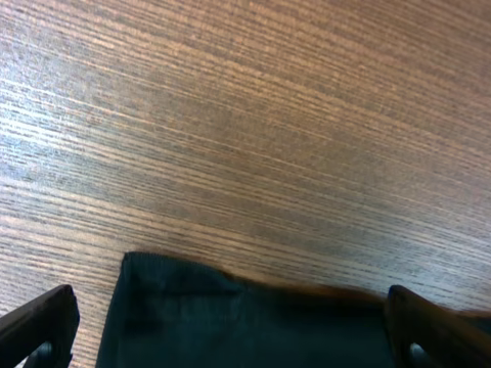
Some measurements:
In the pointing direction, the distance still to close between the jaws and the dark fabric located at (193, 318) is 28 millimetres.
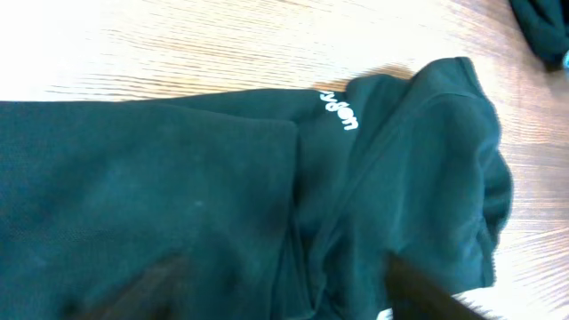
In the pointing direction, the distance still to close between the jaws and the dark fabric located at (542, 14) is 315 millimetres.
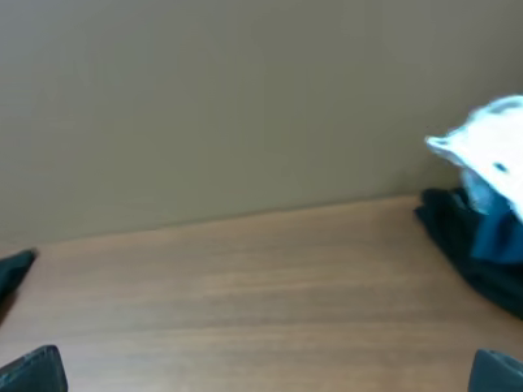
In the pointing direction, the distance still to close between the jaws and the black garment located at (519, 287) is 228 millimetres.
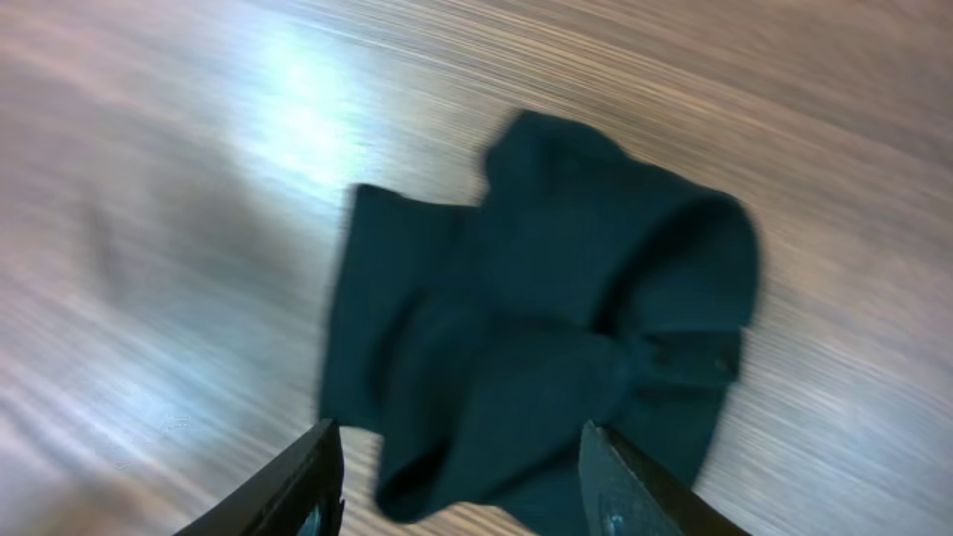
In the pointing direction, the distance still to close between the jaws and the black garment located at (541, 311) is 172 millimetres.
